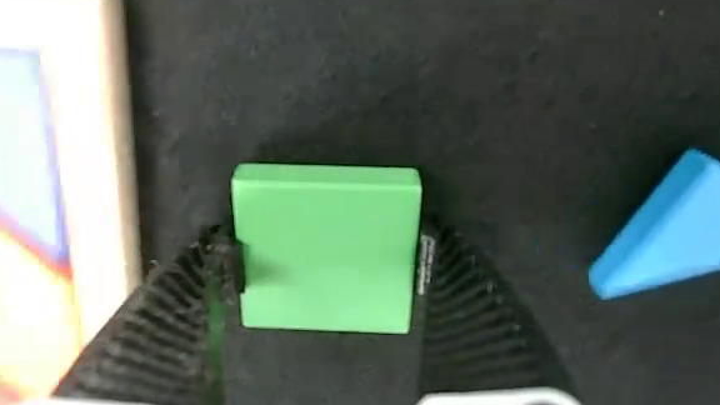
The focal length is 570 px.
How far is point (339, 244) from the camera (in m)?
0.115
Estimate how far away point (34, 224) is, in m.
0.120
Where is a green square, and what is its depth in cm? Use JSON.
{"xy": [326, 228], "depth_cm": 11.4}
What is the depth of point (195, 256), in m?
0.110
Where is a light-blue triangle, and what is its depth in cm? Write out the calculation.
Pixel: (669, 228)
Edges: (638, 209), (715, 271)
Size in pixels = √((715 − 638)² + (271 − 209)²) = 99 px
Real size ≈ 2.0 cm
Distance from the camera = focal length × real size ÷ size in pixels = 570 × 2.0 ÷ 99 = 11.5 cm
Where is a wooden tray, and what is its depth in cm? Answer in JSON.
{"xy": [115, 115], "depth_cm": 11.3}
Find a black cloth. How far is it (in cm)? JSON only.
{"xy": [439, 16], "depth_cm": 10.8}
